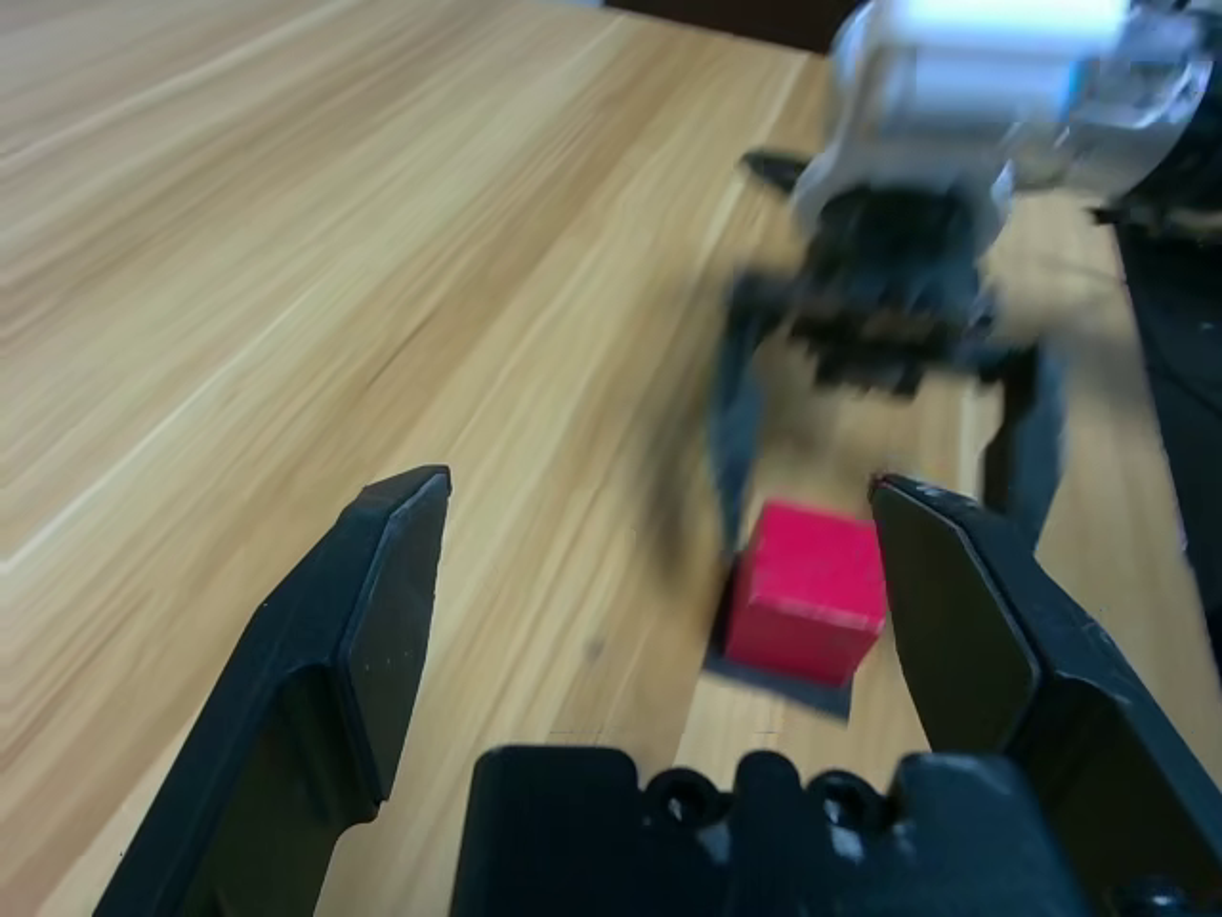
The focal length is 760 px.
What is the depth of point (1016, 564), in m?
0.091
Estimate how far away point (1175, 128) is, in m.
0.239
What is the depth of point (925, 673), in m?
0.103
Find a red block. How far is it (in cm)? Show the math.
Location: (810, 589)
Endpoints: (792, 674), (829, 516)
Apparent size = √((829 - 792)² + (674 - 516)²) = 162 px
Actual size ≈ 5.3 cm
Distance = focal length × actual size / apparent size = 760 × 5.3 / 162 = 24.9 cm
